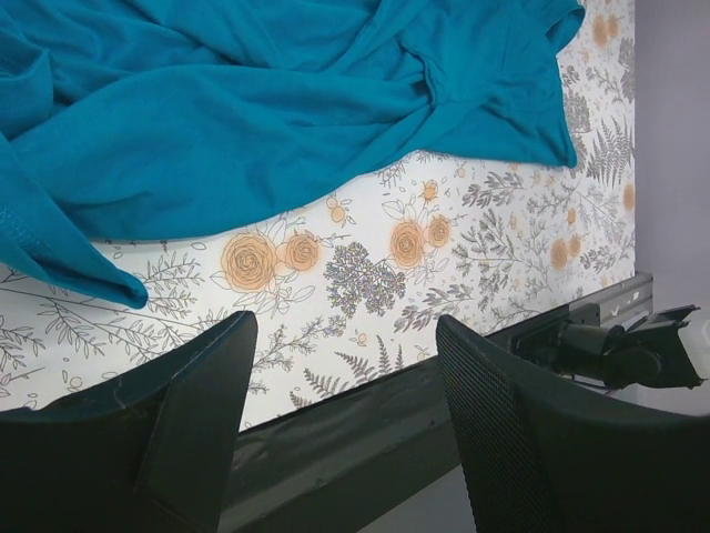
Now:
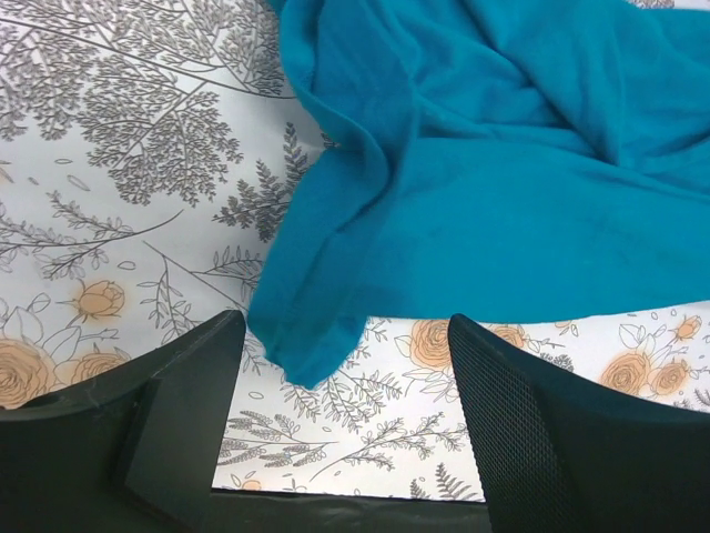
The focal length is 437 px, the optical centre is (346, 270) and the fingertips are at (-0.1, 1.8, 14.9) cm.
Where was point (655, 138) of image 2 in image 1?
[318, 60]
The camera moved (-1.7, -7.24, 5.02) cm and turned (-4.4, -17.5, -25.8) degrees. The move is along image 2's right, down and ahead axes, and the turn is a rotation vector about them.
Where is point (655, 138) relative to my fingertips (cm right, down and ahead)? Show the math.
Match in image 1: (318, 60)
Lens distortion: small
Without the rotation = (318, 60) rotated by (4.4, 17.5, 25.8) degrees = (565, 44)
Shift in y = 44 − 138 = -94 px
Pixels from centre = 44 − 270 = -226 px
Depth = (focal length × move down − pixels from centre × move ahead) / shift = (437 × (-7.24) − (-226) × 5.02) / (-94) = (-3163.88 − (-1134.52)) / (-94) = -2029.36 / (-94) = 21.6 cm
Right of the camera ≈ 15.5 cm
Down from the camera ≈ -6.6 cm
From the fingertips = (right, down, depth) − fingertips = (15.5, -6.6, 21.6) − (-0.1, 1.8, 14.9) = (15.6, -8.4, 6.7) cm
Between the fingers? no
